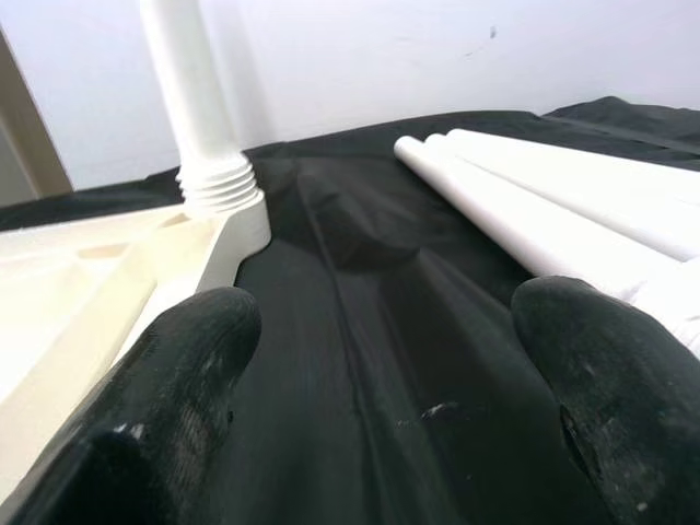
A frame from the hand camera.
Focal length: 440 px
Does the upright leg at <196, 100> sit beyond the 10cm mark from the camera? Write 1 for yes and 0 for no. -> 1
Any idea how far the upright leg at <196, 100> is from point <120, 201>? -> approximately 26.1cm
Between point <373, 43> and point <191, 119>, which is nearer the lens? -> point <191, 119>
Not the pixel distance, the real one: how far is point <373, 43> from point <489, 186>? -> approximately 28.4cm
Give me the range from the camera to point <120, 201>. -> approximately 47.9cm
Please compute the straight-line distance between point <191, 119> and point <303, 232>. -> approximately 11.1cm
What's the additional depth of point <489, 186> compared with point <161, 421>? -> approximately 21.1cm
